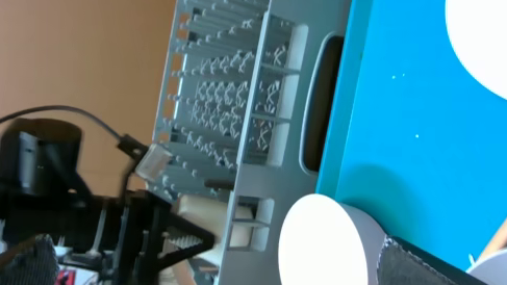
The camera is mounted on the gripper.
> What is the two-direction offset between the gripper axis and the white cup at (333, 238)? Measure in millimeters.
99 millimeters to the right, 133 millimeters down.
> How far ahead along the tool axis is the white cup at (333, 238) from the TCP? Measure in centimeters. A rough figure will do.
About 15 centimeters.
